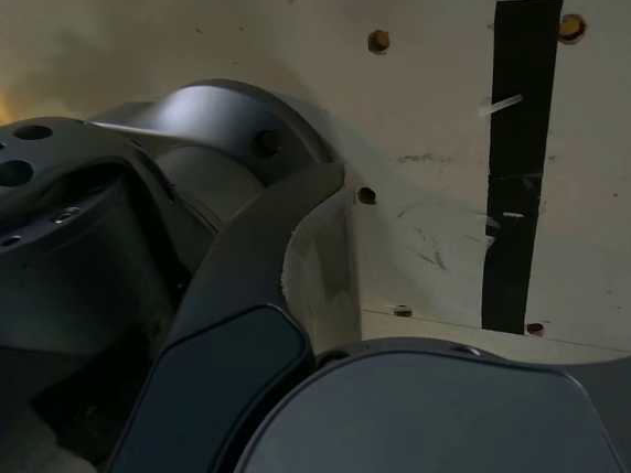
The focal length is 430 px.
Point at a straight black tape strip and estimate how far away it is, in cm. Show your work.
Location: (519, 164)
Endpoints: (489, 160), (543, 166)
Size in pixels = sqrt((543 - 489)**2 + (166 - 160)**2) = 54 px
Physical size ~ 2.0 cm
Distance = focal length * physical size / size in pixels = 430 * 2.0 / 54 = 15.9 cm
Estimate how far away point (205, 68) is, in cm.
19.1
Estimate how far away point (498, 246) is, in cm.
19.1
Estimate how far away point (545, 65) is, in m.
0.148
